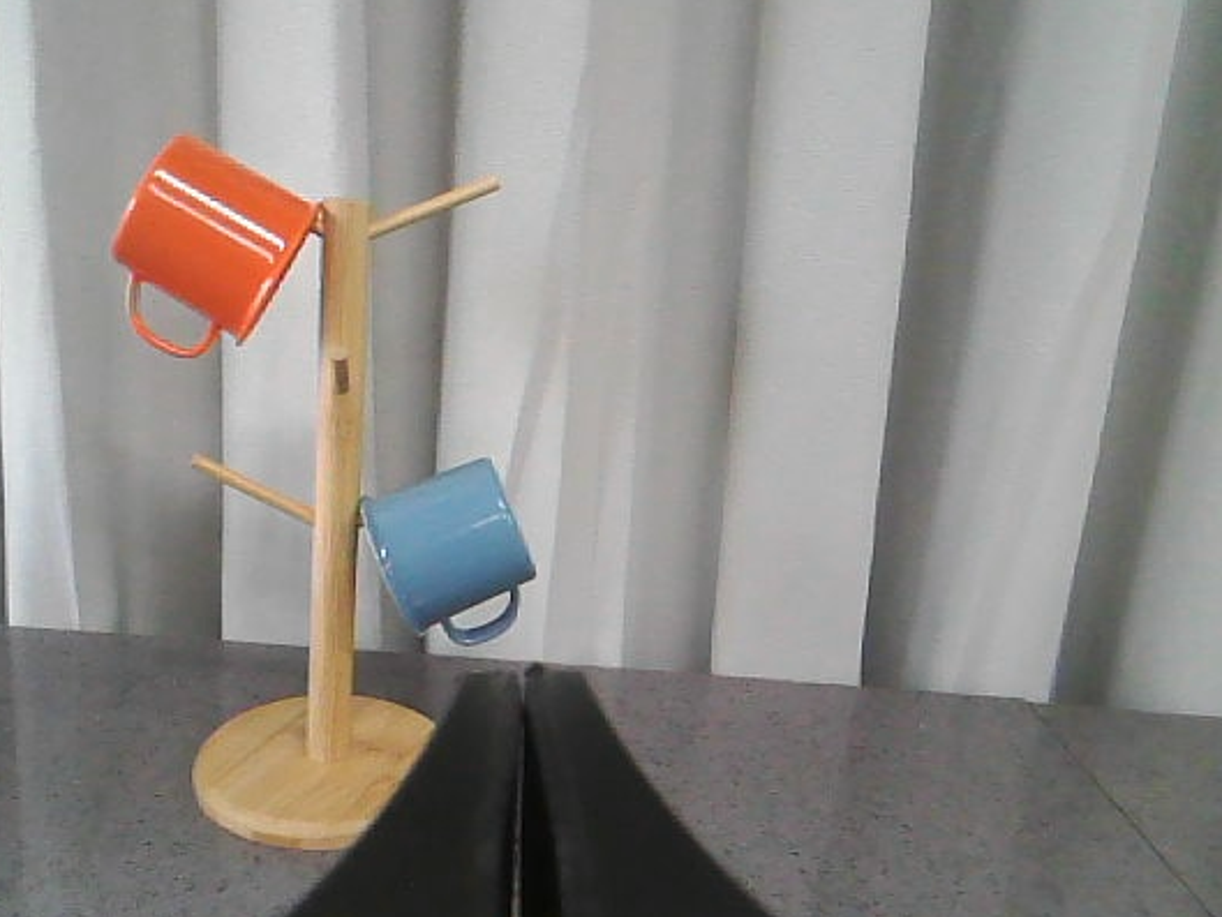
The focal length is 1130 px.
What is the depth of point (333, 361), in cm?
50.7
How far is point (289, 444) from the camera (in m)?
0.699
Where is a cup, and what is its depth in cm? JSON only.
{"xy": [213, 229], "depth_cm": 48.9}
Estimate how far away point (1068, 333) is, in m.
0.654
